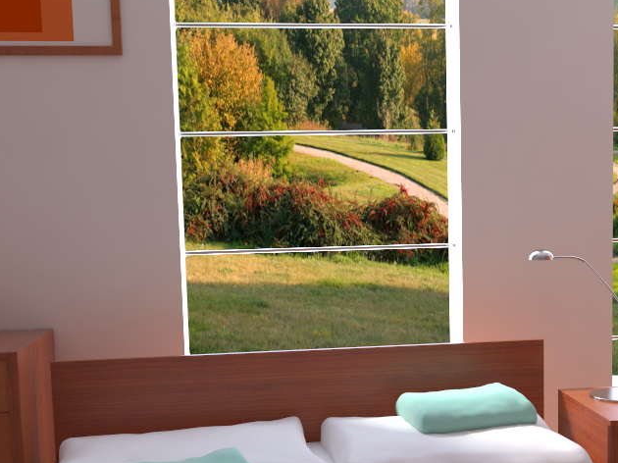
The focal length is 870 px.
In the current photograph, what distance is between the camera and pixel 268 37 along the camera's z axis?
15.7ft

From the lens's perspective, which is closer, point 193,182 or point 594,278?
point 594,278

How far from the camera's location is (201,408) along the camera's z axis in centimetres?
250

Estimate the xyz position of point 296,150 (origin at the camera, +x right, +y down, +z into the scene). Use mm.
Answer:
(-64, -442, 4827)

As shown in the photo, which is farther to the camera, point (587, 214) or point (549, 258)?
point (587, 214)

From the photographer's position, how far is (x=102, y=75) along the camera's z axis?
2.70m

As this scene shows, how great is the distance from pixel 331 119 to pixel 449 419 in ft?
9.49

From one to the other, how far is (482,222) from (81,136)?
127cm

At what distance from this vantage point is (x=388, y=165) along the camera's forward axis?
191 inches

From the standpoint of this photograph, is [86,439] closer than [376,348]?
Yes

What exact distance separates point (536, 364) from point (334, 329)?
2386 mm

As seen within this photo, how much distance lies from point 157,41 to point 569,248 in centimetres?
145

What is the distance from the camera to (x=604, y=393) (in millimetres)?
2364

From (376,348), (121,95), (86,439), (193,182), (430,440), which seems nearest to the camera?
(430,440)

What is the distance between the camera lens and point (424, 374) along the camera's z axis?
8.32 ft

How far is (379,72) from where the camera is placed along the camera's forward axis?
15.9 ft

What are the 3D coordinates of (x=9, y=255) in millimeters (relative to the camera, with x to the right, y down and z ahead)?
(-900, 75, 2697)

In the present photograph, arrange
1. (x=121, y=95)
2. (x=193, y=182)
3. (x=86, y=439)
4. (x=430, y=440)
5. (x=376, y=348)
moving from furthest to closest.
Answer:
(x=193, y=182)
(x=121, y=95)
(x=376, y=348)
(x=86, y=439)
(x=430, y=440)

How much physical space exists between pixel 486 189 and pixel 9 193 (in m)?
1.47

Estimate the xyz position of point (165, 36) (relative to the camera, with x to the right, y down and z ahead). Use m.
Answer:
(-0.43, -0.58, 2.71)

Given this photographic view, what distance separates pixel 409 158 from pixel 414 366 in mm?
2472

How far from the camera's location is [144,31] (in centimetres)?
270

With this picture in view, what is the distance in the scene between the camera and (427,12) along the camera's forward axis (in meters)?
4.83
